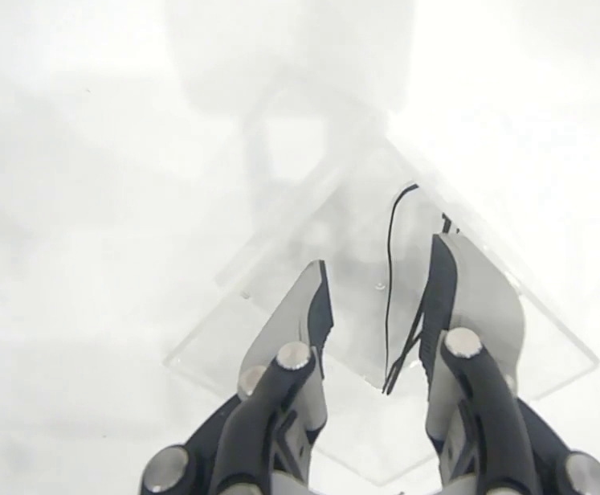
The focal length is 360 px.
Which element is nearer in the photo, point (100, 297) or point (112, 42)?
point (112, 42)

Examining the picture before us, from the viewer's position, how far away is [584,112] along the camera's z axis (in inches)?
3.83

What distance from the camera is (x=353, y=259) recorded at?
137mm

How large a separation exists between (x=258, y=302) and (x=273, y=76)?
0.279 ft

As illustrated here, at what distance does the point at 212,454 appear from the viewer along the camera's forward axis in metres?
0.078

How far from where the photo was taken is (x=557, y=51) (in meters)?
0.093

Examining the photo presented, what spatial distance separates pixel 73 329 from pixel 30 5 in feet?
0.394

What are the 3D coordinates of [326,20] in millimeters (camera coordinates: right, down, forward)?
(9, -64, 105)

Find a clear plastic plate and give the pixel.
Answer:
(539,339)

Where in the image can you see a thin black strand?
[389,263]

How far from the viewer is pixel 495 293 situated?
3.36 inches

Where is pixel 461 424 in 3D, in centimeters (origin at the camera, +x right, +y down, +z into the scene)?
(3.3, 3.7, 6.7)

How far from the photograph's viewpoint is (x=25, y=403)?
208mm

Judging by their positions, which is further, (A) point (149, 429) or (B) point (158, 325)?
(A) point (149, 429)

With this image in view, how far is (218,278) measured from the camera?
0.153m

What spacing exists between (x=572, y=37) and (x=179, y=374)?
20.1 centimetres

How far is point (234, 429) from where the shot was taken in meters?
0.074

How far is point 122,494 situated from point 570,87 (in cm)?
30.4
